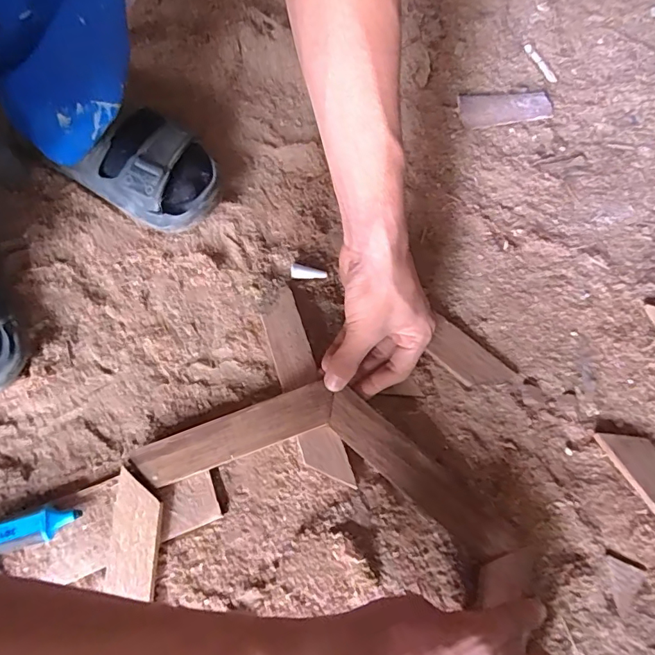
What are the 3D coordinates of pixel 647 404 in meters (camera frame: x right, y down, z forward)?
(0.279, 0.065, 0.440)

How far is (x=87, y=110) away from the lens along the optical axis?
1.337ft

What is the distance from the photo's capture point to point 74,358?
1.450ft

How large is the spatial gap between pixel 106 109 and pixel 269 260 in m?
0.202

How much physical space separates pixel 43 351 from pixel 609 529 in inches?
19.92

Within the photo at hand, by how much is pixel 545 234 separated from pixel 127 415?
0.452 m

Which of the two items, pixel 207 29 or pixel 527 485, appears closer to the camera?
pixel 527 485

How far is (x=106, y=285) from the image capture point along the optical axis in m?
0.469

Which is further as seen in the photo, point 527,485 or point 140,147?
point 140,147

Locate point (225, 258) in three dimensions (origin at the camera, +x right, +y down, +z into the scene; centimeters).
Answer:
(-10.6, -7.2, 48.2)

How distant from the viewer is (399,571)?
1.248 feet

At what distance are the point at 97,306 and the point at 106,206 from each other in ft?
0.377

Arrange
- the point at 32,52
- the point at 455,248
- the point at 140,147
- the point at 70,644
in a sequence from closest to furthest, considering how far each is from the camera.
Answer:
the point at 70,644
the point at 32,52
the point at 140,147
the point at 455,248

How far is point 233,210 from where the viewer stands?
0.501m

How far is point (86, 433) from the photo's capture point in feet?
1.393

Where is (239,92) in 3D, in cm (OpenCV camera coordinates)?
(-11.2, -30.0, 58.1)

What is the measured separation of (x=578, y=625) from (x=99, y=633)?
33.7cm

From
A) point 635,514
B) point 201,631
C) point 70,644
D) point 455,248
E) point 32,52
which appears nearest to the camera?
point 70,644

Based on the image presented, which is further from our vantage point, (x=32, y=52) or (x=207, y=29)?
(x=207, y=29)

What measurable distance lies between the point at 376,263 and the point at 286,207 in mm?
190

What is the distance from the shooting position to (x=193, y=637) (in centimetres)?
23.2

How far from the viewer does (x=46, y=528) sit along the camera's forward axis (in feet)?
1.242

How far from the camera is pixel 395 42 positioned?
320 mm
